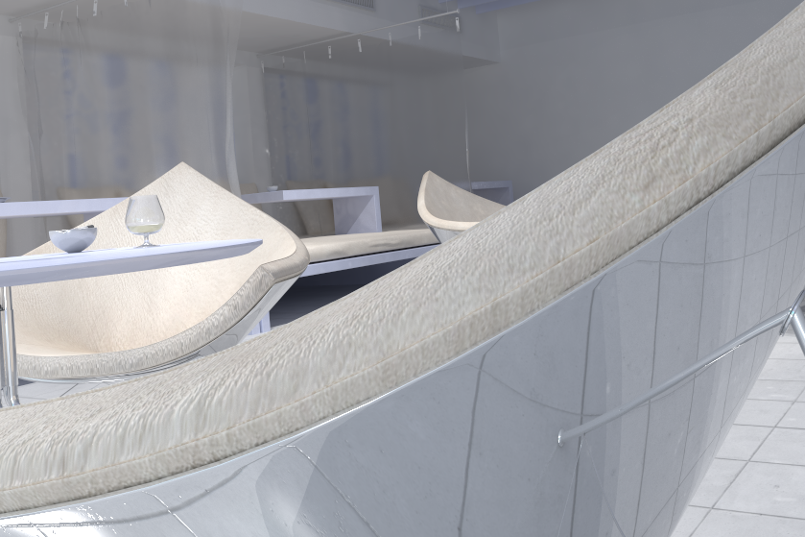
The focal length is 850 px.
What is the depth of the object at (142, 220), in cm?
152.0
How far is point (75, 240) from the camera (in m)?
1.543
